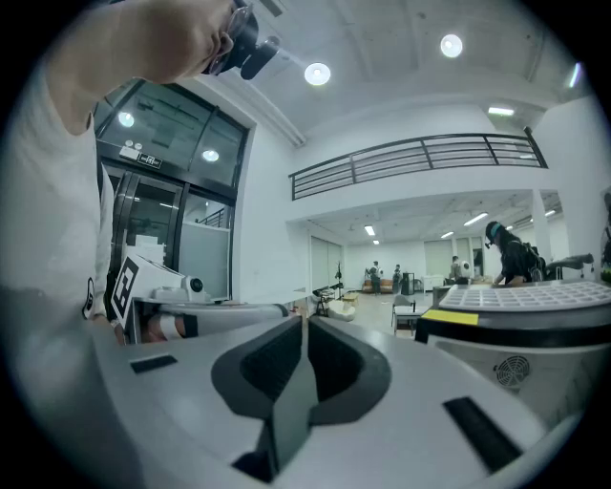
Question: depth from camera for point (305, 288)
(Unit: feet)
Answer: 13.2 feet

Question: Would you say point (392, 245) lies more than 17 feet from where the camera is?
Answer: yes

Question: depth from camera for point (375, 263)
(Unit: feet)
Answer: 22.8 feet

Question: point (311, 206) further than 5.7 feet from cam
Answer: yes

Question: how far between point (305, 288) and point (311, 206)
(Unit: feet)
Answer: 7.6 feet

Question: Camera-to-point (387, 221) range, in feet?
Answer: 12.0 feet

